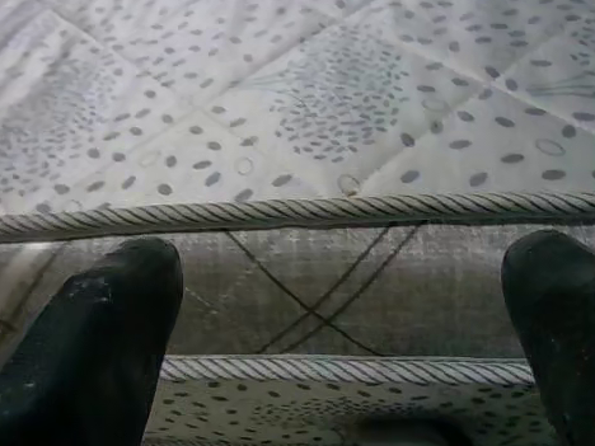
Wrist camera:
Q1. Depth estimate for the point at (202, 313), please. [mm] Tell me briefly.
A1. The z-distance from the camera to the point at (202, 313) is 224 mm.

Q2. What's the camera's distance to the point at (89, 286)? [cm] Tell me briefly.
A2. Looking through the camera, the point at (89, 286) is about 7.3 cm away.

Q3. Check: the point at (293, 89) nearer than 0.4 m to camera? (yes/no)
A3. Yes.

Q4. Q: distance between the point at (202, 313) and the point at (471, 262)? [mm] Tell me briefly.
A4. The distance from the point at (202, 313) to the point at (471, 262) is 114 mm.

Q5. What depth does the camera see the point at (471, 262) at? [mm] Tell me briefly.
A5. The depth of the point at (471, 262) is 196 mm.

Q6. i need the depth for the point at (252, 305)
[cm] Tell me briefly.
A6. The camera sees the point at (252, 305) at a depth of 21.7 cm.

